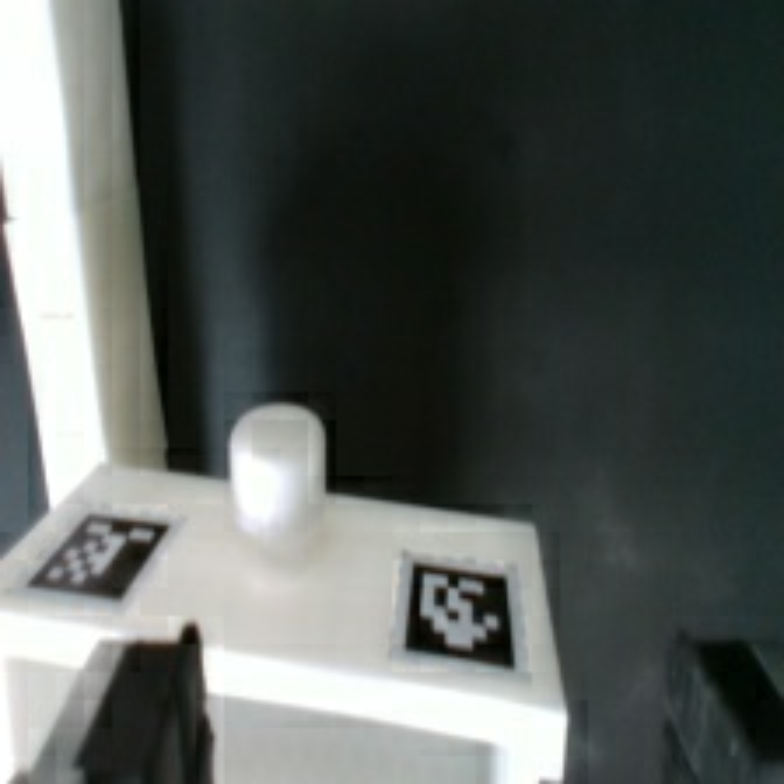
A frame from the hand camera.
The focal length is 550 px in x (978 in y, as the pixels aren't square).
1. The tray near column 316, row 589 to the round white knob near column 281, row 474, how far in inches?
0.7 inches
2. How wide should I open the fingers to get around the round white knob in inches?
0.7 inches
3. Say the depth of the round white knob. Answer in inches.
4.1 inches
4. Give me the range from the camera to the tray. Answer in inches.
4.4 inches
